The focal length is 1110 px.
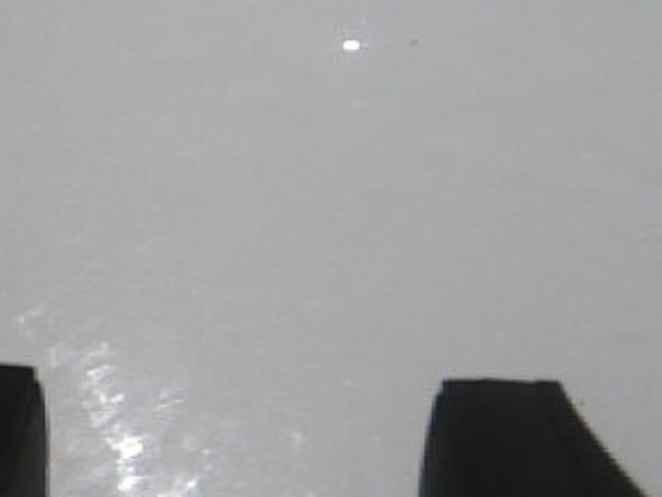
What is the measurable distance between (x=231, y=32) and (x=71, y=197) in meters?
0.151

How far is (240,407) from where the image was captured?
444 millimetres

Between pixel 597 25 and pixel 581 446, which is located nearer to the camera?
pixel 581 446

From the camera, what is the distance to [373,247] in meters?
0.506

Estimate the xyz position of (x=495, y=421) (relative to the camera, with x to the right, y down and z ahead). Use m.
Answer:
(0.016, 0.016, 0.108)

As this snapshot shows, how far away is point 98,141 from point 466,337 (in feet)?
0.688

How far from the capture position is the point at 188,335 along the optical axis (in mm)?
467

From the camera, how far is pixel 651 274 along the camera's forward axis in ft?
1.644

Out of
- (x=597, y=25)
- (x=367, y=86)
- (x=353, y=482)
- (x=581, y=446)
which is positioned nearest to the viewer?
(x=581, y=446)

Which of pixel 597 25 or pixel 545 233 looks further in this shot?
pixel 597 25

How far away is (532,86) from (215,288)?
212mm

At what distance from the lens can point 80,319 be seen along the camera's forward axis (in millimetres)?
471

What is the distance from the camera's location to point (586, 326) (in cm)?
48.0

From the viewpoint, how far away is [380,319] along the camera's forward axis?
0.478m

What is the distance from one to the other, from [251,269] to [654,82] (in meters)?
0.247

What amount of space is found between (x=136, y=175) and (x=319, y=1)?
0.570 feet

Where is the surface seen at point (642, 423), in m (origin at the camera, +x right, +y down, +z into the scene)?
(0.120, 0.067, 0.448)

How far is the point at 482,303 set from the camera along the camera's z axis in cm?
48.6

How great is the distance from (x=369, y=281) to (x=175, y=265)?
0.087 m

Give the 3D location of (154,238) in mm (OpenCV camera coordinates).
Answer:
(-81, -5, 505)

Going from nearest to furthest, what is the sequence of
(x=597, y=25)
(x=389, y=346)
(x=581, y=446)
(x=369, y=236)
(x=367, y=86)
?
(x=581, y=446), (x=389, y=346), (x=369, y=236), (x=367, y=86), (x=597, y=25)

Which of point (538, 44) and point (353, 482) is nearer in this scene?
point (353, 482)

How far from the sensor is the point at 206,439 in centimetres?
43.4
